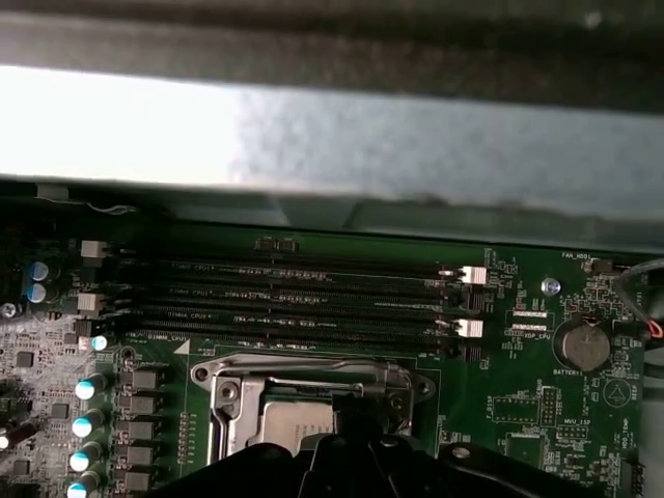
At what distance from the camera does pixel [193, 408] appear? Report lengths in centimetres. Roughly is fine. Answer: 17 centimetres
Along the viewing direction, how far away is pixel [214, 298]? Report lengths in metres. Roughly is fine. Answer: 0.17 metres
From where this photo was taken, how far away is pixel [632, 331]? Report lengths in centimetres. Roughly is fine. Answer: 18 centimetres
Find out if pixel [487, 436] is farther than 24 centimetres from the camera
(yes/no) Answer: No
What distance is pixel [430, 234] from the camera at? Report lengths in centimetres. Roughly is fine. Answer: 17 centimetres
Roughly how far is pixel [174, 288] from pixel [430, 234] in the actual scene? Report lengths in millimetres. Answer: 109 millimetres
